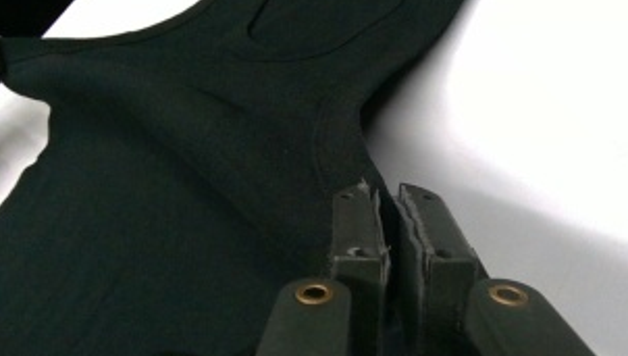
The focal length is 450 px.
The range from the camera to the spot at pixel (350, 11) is twenty-five centimetres.
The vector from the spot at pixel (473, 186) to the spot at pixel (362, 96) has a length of six centimetres.
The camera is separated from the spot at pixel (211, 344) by nineteen centimetres.
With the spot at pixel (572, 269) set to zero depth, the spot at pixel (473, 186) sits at three centimetres.
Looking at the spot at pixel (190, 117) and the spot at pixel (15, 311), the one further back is the spot at pixel (15, 311).
